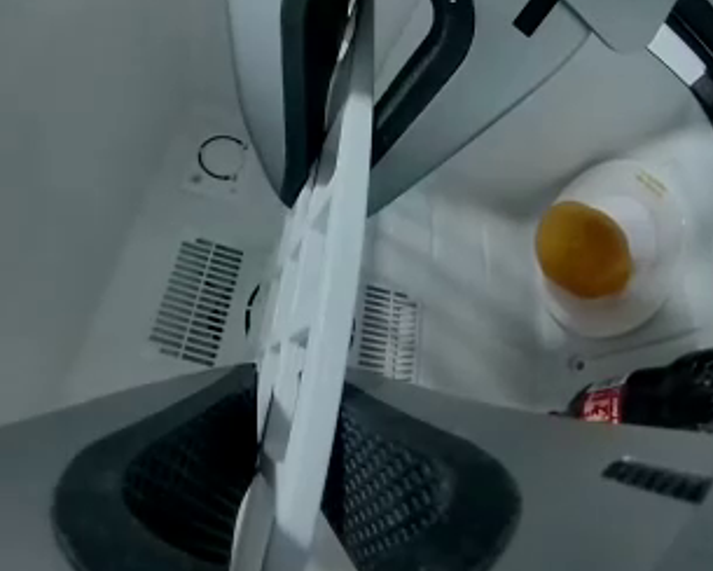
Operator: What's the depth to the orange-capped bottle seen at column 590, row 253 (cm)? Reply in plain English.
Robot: The range from the camera to the orange-capped bottle seen at column 590, row 253 is 26.9 centimeters.
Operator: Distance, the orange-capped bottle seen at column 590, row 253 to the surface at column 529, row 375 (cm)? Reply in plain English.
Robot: distance from the orange-capped bottle seen at column 590, row 253 to the surface at column 529, row 375 is roughly 12.6 centimeters
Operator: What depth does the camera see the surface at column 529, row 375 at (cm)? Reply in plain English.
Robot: The distance between the lens and the surface at column 529, row 375 is 33.5 centimeters.
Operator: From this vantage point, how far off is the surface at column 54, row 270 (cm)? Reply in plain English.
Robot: Relative to the camera, the surface at column 54, row 270 sits at a depth of 14.0 centimeters.
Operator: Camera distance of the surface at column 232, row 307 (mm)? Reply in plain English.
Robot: The surface at column 232, row 307 appears at a camera distance of 247 millimeters.
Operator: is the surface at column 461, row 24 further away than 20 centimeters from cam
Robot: No.
